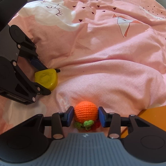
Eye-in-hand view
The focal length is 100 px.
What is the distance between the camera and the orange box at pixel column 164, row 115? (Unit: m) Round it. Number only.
0.10

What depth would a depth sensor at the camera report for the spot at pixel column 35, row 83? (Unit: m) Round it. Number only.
0.15

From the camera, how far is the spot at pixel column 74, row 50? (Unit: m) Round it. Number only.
0.22

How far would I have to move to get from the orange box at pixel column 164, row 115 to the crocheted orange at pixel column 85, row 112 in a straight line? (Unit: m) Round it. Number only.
0.13

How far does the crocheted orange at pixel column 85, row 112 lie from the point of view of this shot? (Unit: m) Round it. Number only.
0.13

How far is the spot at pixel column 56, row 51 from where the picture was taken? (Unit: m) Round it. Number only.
0.21

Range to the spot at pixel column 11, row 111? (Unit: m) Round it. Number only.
0.15

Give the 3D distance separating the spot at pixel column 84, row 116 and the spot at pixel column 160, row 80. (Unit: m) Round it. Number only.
0.19

